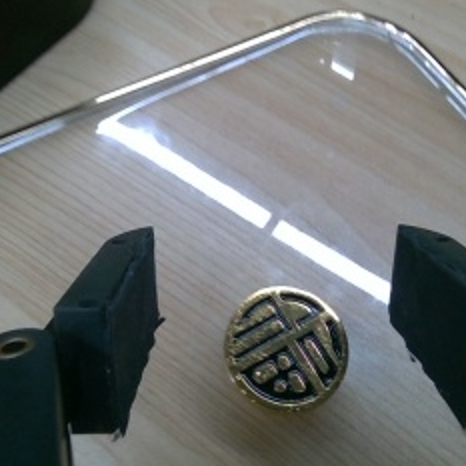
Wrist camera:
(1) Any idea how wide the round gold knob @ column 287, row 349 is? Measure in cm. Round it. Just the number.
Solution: 3
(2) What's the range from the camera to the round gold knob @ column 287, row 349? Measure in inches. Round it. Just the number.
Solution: 5
